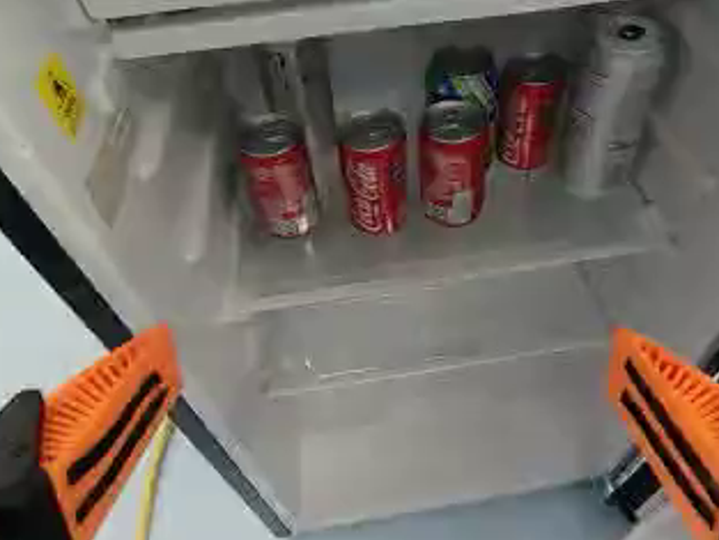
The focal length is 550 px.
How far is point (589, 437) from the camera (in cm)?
72.8
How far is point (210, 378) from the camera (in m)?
0.41
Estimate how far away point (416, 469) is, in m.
0.71
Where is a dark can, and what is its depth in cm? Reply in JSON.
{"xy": [453, 125], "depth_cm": 44.7}
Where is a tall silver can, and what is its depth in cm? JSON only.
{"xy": [616, 79], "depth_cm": 42.2}
